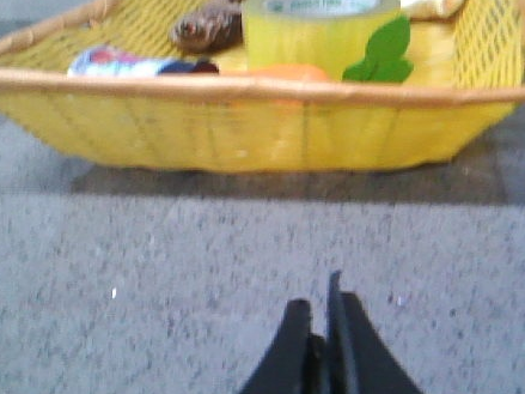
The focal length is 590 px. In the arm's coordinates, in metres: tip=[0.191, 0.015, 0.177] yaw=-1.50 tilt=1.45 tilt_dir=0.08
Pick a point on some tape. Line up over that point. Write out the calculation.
Tape: at (319, 29)
Going straight down, the gripper lands: below the picture
Offset right in the picture ≈ 0.001 m
Offset up in the picture ≈ 0.278 m
Picture right, in the arm's axes = (cos(yaw), sin(yaw)) = (cos(-1.50), sin(-1.50)) = (0.071, -0.997)
Picture up, in the arm's axes = (-sin(yaw), cos(yaw)) = (0.997, 0.071)
Move = offset right · picture right + offset up · picture up = 0.001 · (0.071, -0.997) + 0.278 · (0.997, 0.071) = (0.277, 0.019) m
Target = tip + move = (0.191, 0.015) + (0.277, 0.019) = (0.468, 0.034) m
Length of the move = √(0.277² + 0.019²) = 0.278 m
Lined up before the move (within 0.02 m)? 0.278 ≥ 0.02, so no
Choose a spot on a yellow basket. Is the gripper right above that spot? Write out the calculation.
Yellow basket: at (269, 128)
Going straight down, the gripper lands: below the picture
Offset right in the picture ≈ -0.025 m
Offset up in the picture ≈ 0.167 m
Picture right, in the arm's axes = (cos(yaw), sin(yaw)) = (cos(-1.50), sin(-1.50)) = (0.071, -0.997)
Picture up, in the arm's axes = (-sin(yaw), cos(yaw)) = (0.997, 0.071)
Move = offset right · picture right + offset up · picture up = -0.025 · (0.071, -0.997) + 0.167 · (0.997, 0.071) = (0.165, 0.037) m
Target = tip + move = (0.191, 0.015) + (0.165, 0.037) = (0.356, 0.052) m
Length of the move = √(0.165² + 0.037²) = 0.169 m
Lined up (within 0.02 m)? 0.169 ≥ 0.02, so no
